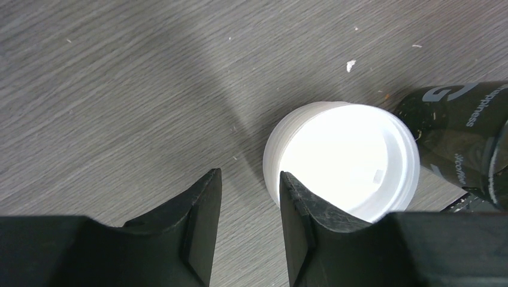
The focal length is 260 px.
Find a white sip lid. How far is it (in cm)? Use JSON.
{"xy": [348, 152], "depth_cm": 17.5}
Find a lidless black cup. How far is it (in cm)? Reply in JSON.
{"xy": [454, 115], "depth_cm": 16.7}
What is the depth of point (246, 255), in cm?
22.3
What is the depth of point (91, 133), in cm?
16.7
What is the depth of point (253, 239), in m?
0.220
